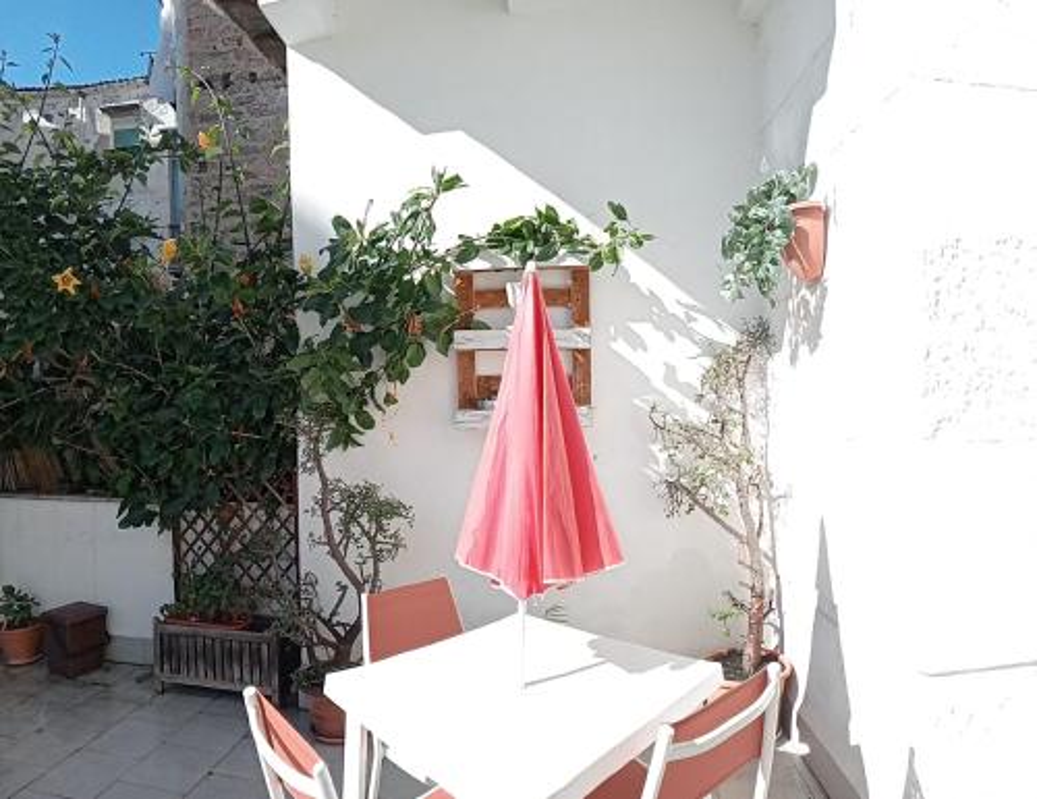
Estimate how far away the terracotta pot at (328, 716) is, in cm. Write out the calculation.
Edge pixels: (321, 690), (329, 744)
Real span: about 30.6 cm
Apparent span = sqrt((329 - 321)^2 + (744 - 690)^2) = 55 px
Focal length: about 680 px
Depth = focal length * real span / apparent span = 680 * 30.6 / 55 = 378.3 cm
